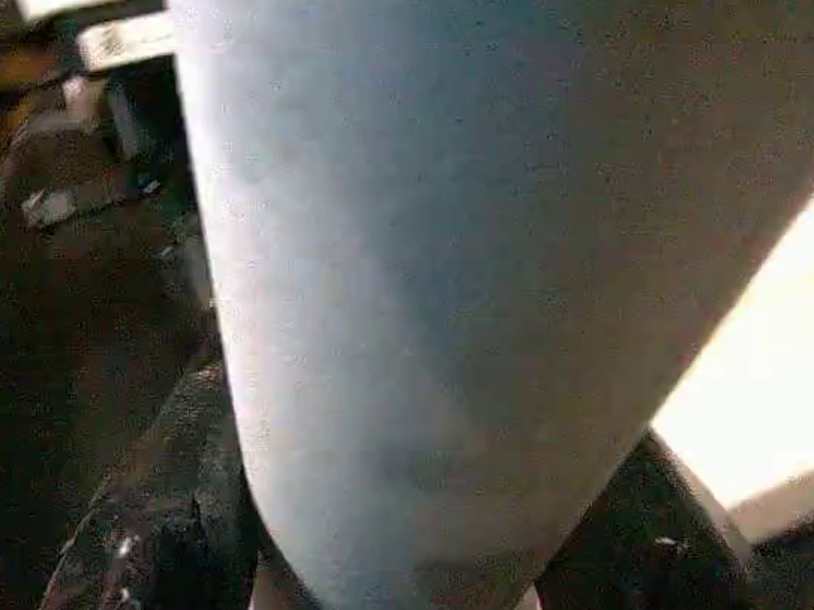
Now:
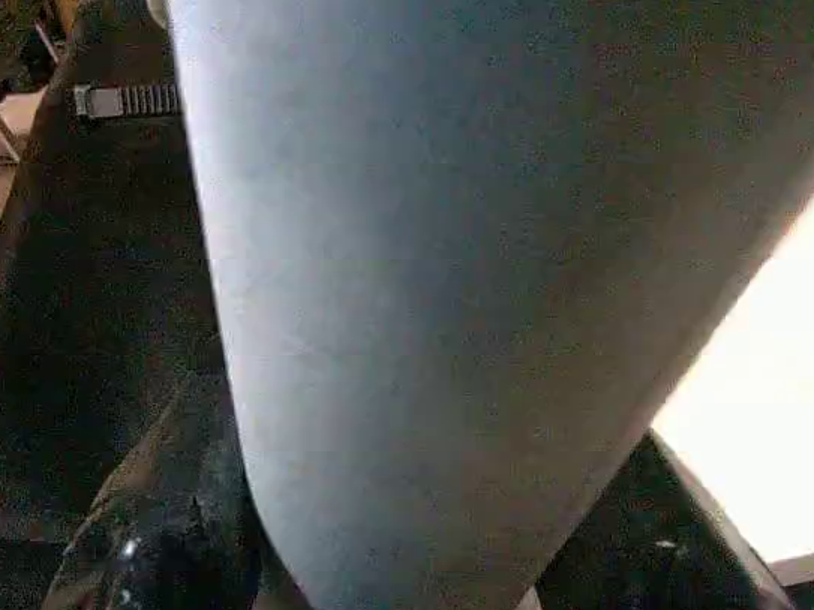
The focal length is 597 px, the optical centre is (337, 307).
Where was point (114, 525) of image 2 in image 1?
on the gripper
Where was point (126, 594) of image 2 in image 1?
on the gripper
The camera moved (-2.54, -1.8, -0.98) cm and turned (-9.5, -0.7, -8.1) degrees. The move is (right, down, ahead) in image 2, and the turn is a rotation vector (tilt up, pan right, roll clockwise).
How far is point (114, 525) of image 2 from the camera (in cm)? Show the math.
In image 1: it moves with the camera, so can't triangulate
Estimated depth ≈ 6.8 cm
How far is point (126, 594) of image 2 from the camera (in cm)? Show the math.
In image 1: it moves with the camera, so can't triangulate
Estimated depth ≈ 6.2 cm
